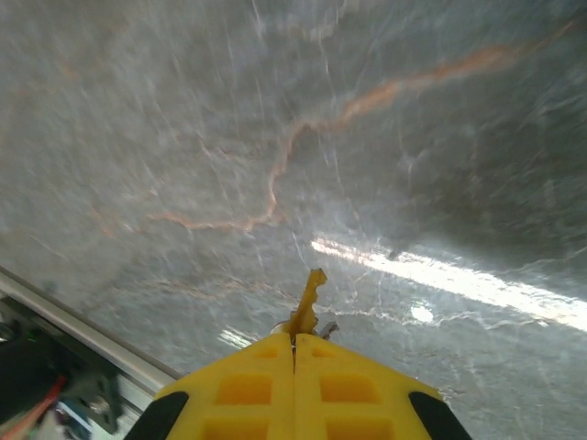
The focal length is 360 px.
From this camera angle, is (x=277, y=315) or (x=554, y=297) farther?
(x=277, y=315)

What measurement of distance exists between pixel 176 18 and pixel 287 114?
72 mm

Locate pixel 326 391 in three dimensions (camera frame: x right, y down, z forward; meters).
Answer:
(0.006, 0.035, 0.071)

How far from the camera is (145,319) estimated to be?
24.2 cm

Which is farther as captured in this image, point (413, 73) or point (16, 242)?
point (16, 242)

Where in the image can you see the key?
(309, 298)

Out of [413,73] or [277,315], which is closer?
[413,73]

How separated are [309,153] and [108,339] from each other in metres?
0.24

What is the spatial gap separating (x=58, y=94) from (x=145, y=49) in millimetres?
94

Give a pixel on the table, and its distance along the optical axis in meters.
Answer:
(183, 137), 0.178 meters

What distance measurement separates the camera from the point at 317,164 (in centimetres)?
14.2

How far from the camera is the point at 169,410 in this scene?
2.29 inches

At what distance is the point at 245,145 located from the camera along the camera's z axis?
0.521 feet

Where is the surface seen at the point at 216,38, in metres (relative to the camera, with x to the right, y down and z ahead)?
(-0.034, -0.076, 0.152)

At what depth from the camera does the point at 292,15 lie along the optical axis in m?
0.13

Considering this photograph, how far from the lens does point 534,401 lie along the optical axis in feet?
0.40

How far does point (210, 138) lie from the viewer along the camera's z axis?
0.554 feet

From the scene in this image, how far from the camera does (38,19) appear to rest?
21.8cm

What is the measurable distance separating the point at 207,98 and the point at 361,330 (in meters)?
0.12
